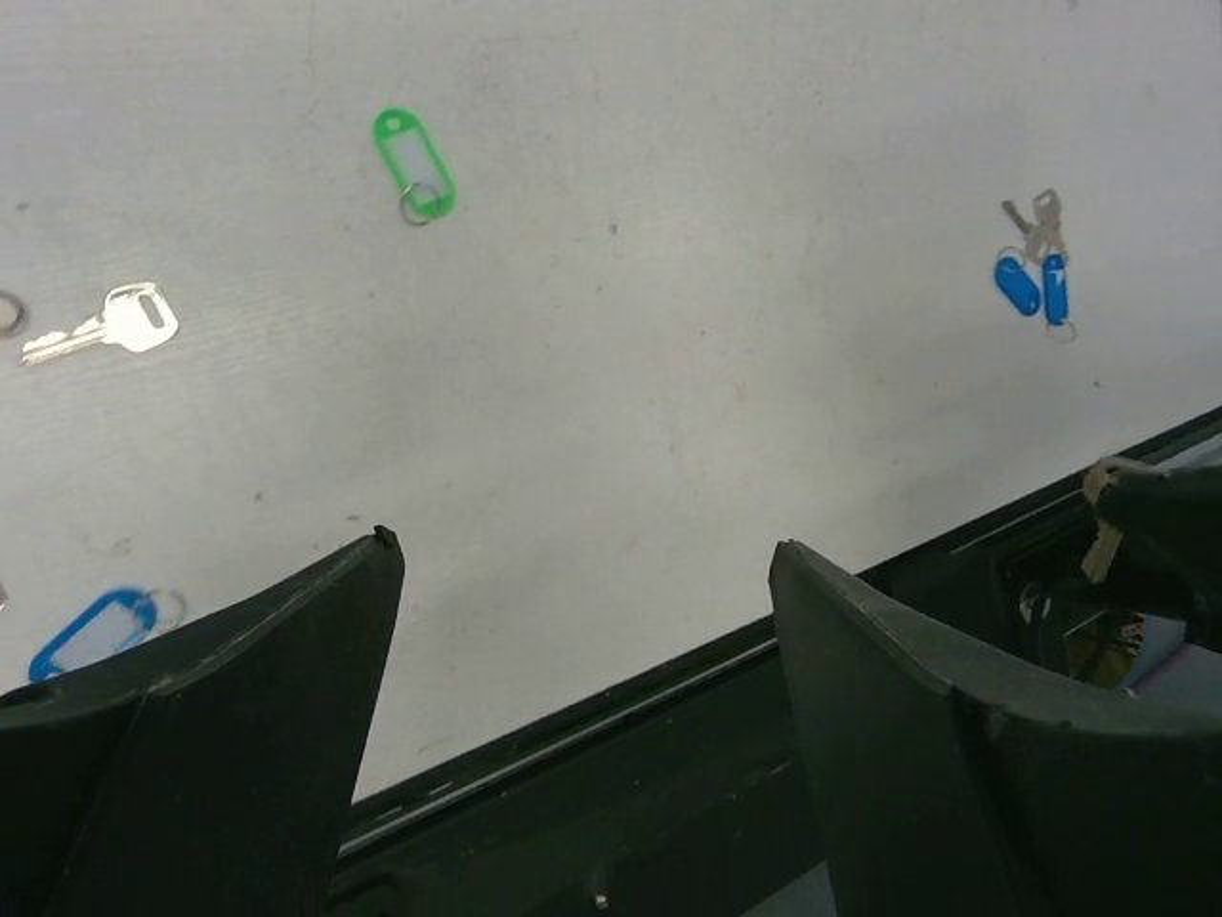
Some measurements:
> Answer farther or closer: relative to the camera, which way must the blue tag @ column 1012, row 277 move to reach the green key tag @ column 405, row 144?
closer
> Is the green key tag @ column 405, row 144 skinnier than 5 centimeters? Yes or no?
Yes.
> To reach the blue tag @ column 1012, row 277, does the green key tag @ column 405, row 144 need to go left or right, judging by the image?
right
